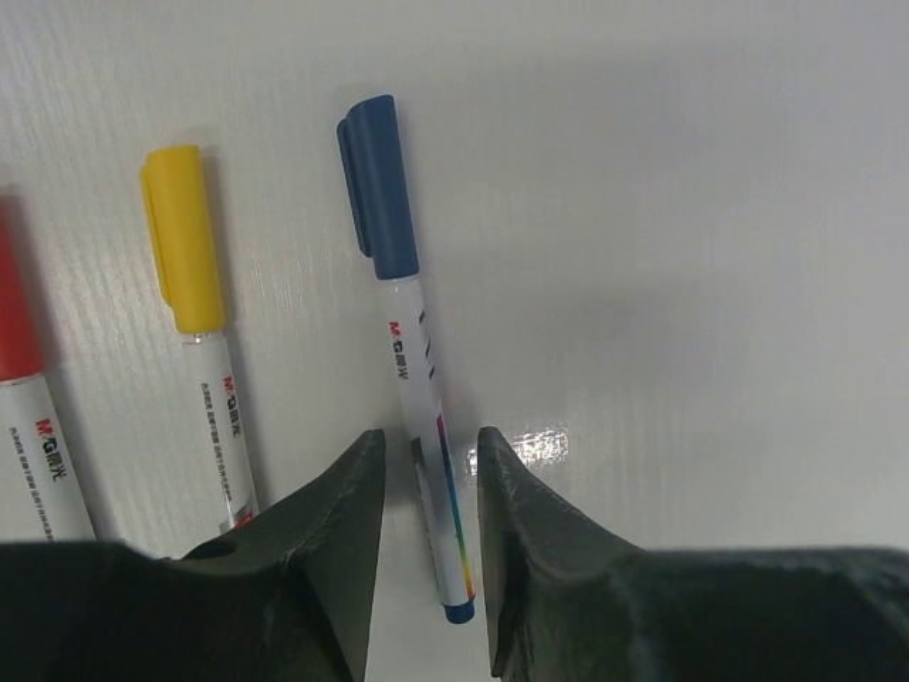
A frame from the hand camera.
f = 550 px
[request] Pushing the yellow-capped pen at (x=192, y=284) leftward: does that bring it nearer the image centre?
[reply] No.
[request] When shrinking the frame from the left edge only, which survives the crop longest, the blue-capped pen at (x=402, y=334) or the red-capped pen at (x=20, y=372)?
[reply] The blue-capped pen.
[request] Is pulling the blue-capped pen at (x=402, y=334) to the left in the photo a way to move it away from the yellow-capped pen at (x=192, y=284)?
[reply] No.
